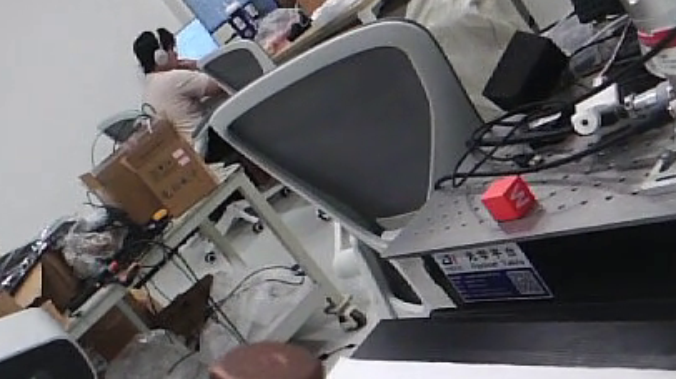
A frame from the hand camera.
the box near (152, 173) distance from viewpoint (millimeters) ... 2356
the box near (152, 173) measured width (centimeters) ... 29
